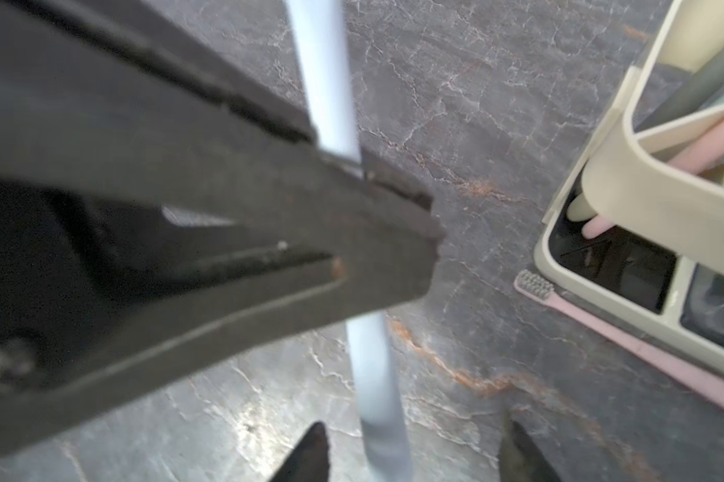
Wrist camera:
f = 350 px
Operator: how far forward must the claw go to be level with the cream oblong plastic toothbrush holder @ (664,178)
Answer in centimeters. A rough figure will do.
Robot: Estimated 4cm.
Operator: pointing at the cream oblong plastic toothbrush holder @ (664,178): required horizontal and vertical move
Answer in centimeters. A rough figure will do.
Robot: Adjust 7cm to the right and 6cm up.
